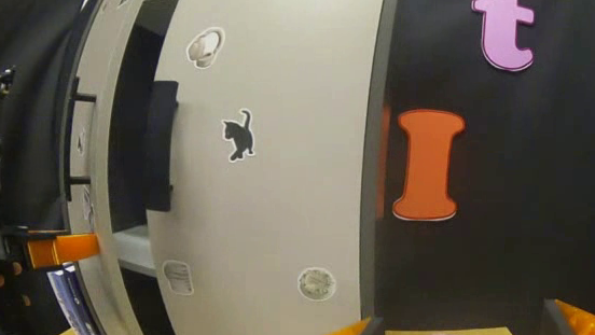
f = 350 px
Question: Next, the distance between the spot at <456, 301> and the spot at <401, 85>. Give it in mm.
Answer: I get 702 mm.

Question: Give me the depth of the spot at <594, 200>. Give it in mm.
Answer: 693 mm from the camera.

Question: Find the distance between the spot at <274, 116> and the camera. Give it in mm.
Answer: I'd estimate 409 mm.

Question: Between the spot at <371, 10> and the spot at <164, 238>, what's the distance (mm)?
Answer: About 428 mm.

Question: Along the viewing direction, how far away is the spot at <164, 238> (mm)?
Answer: Somewhere near 451 mm.

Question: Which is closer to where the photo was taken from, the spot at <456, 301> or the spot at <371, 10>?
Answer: The spot at <371, 10>, it seems.

